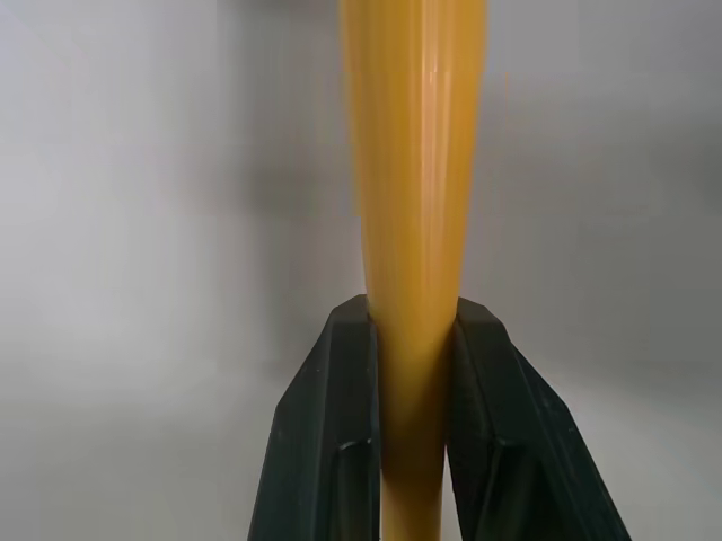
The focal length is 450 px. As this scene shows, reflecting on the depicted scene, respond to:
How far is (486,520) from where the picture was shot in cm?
6.5

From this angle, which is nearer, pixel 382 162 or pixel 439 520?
pixel 382 162

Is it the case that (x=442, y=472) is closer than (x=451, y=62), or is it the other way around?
(x=451, y=62)

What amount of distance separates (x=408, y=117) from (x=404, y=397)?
1.75 inches

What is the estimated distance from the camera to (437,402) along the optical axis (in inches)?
2.98

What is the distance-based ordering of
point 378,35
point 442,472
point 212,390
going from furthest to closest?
point 212,390 > point 442,472 > point 378,35

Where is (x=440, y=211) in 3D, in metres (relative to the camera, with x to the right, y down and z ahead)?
(0.012, -0.009, 0.069)

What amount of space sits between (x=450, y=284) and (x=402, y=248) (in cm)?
1.1

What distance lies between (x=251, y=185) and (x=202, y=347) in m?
0.047

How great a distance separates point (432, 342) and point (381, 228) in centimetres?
2.0

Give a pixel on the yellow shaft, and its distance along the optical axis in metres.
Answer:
(412, 224), 0.069 metres

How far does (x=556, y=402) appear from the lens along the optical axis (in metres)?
0.064

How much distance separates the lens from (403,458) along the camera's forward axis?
0.078m

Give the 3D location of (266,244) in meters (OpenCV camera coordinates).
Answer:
(-0.026, -0.008, 0.123)

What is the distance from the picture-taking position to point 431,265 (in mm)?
70

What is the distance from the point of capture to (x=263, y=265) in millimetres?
123

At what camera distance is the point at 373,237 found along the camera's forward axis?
0.241 ft

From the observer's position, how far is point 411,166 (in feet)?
0.216
